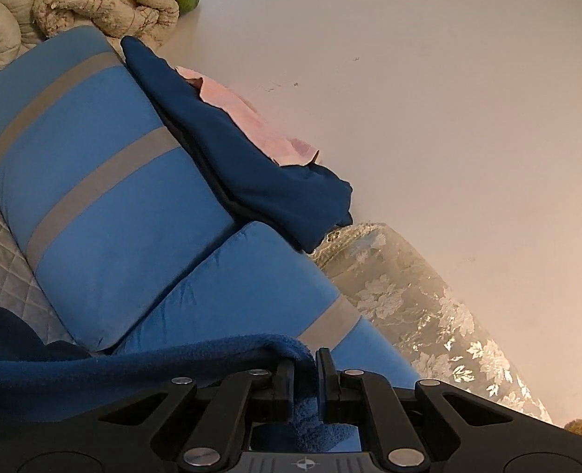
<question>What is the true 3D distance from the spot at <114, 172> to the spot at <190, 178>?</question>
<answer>11.2 centimetres.</answer>
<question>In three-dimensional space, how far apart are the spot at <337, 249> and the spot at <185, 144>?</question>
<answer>28.8 centimetres.</answer>
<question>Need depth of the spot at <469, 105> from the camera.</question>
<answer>70.4 centimetres.</answer>
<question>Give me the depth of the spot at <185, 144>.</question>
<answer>49.8 centimetres.</answer>
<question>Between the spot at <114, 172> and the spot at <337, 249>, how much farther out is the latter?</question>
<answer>10.9 centimetres.</answer>
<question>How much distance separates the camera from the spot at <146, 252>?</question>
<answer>45.3 centimetres.</answer>
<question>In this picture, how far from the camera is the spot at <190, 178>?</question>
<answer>48.9 centimetres.</answer>
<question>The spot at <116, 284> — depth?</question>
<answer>43.3 centimetres.</answer>
